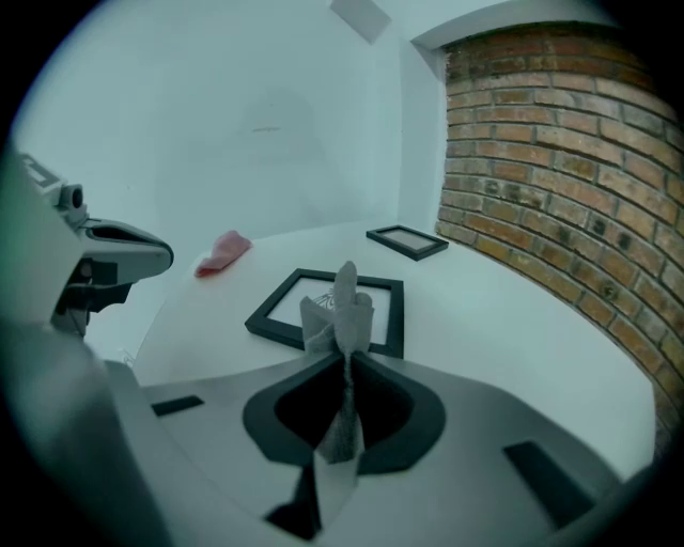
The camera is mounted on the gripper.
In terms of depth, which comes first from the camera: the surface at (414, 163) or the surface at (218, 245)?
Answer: the surface at (218, 245)
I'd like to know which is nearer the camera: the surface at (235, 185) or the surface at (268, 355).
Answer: the surface at (268, 355)
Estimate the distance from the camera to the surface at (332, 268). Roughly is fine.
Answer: 25 cm
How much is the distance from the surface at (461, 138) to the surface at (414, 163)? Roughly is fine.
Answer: 20 cm
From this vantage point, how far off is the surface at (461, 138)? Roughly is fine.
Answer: 38 cm
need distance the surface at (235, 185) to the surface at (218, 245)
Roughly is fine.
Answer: 25 cm
